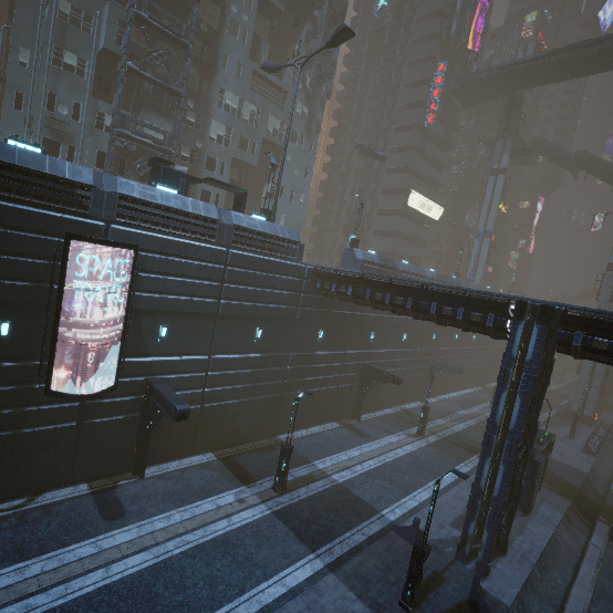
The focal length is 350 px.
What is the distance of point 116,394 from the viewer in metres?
16.4

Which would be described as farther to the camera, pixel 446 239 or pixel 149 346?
pixel 446 239

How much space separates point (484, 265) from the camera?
51641 millimetres

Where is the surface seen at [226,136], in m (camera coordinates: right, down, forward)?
(-7.56, -15.95, 32.73)

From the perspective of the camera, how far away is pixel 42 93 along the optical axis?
74.5 ft

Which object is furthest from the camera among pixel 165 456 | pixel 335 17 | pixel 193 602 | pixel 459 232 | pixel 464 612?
pixel 459 232

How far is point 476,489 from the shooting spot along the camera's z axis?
629 inches

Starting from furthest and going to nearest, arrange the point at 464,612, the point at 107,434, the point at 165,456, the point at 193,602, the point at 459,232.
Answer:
the point at 459,232
the point at 165,456
the point at 107,434
the point at 464,612
the point at 193,602

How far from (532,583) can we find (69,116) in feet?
125

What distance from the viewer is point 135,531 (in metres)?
14.2

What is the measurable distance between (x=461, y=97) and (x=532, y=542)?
2160 inches

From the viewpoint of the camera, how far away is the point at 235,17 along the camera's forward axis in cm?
3090

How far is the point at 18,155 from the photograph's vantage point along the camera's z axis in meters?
12.8

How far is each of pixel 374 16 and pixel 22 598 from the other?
69076 mm

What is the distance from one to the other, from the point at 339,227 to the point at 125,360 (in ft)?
151

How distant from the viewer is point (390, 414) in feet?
109

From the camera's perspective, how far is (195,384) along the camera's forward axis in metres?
19.2

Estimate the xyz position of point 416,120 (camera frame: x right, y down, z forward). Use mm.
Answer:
(15182, -25828, 48924)

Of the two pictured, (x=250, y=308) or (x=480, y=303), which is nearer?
(x=480, y=303)

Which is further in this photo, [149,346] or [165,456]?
[165,456]

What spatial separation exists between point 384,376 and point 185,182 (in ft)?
66.1

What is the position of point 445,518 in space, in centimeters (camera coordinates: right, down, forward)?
(738, 1129, 1931)

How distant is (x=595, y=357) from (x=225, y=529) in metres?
16.4
